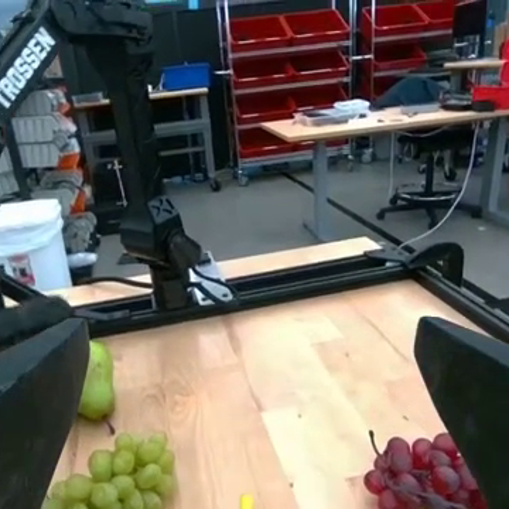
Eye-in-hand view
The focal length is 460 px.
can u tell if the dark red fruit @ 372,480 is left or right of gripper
right
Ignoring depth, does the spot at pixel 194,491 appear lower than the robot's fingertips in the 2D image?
yes
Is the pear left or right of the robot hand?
left
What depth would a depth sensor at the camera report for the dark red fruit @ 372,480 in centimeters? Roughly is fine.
36
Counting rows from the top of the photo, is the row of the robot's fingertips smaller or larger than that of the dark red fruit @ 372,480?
smaller
